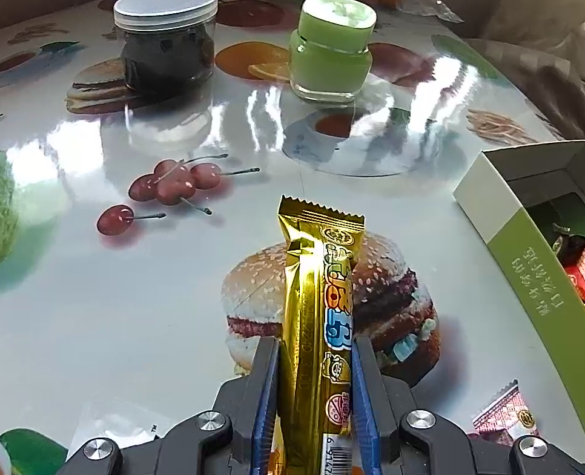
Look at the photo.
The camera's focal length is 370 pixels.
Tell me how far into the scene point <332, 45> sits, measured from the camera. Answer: Maybe 20.5 cm.
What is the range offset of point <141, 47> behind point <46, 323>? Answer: Estimated 6.9 cm.
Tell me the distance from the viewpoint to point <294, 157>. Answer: Roughly 20.5 cm.
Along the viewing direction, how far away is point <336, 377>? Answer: 10.2 cm.
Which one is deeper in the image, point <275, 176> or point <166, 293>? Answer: That's point <275, 176>.
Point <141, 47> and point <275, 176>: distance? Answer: 12.5 cm
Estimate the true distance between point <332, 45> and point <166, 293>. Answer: Somewhere around 16.9 cm.
